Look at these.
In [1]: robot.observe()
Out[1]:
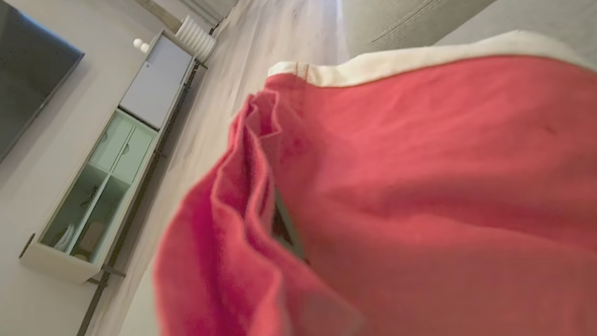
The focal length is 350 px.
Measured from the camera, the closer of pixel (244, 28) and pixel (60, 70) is pixel (60, 70).
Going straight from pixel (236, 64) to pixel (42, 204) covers 4.9 ft.
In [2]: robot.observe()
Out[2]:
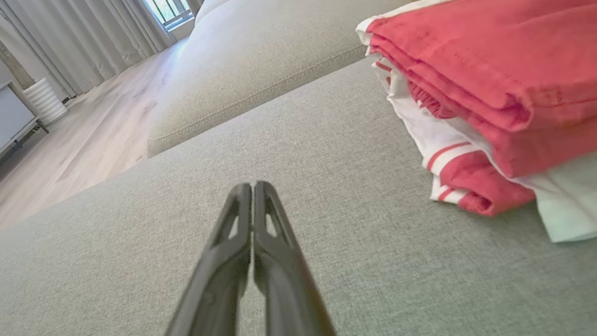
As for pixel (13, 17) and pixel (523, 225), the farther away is pixel (13, 17).
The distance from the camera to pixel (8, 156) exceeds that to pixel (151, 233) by 7.4 ft.
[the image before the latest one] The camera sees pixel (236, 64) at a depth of 7.4 ft.
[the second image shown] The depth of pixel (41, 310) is 0.8 ft.
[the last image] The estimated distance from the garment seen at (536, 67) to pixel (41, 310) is 1.2 ft.
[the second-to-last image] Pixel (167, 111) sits 7.9 ft from the camera.
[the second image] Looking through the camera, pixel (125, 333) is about 0.7 ft away.
